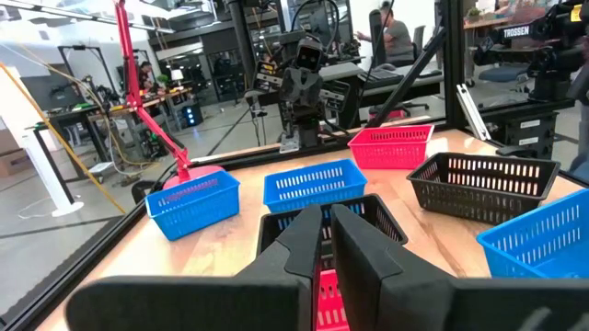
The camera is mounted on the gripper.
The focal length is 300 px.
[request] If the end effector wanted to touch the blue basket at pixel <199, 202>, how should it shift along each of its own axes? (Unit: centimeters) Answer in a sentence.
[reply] In gripper coordinates, the offset from the fingertips to the blue basket at pixel <199, 202> is 17.1 cm to the left, 16.4 cm down and 34.3 cm forward.
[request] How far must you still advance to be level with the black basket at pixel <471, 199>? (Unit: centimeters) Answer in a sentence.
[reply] That'd be 23.6 cm.
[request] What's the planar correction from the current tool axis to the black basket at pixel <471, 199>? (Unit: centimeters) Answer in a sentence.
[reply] Move the gripper 20.5 cm to the right and 10.5 cm down.
